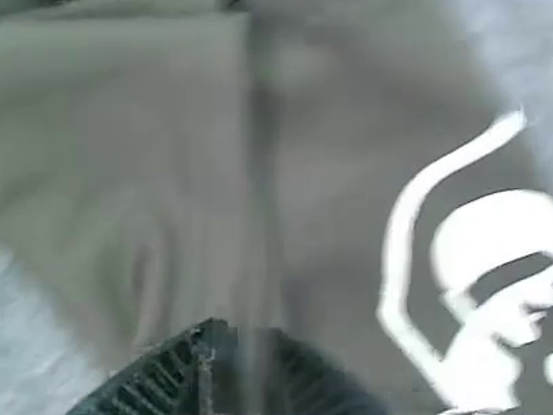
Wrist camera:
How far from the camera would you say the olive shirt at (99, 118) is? Close to 15.6 cm.
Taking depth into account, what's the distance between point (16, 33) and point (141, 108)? About 3.3 cm.
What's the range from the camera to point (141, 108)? Close to 15.5 cm.
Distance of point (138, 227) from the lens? It's 16.4 cm away.
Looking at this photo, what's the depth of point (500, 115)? Maybe 17.1 cm.
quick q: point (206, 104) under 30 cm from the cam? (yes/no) yes
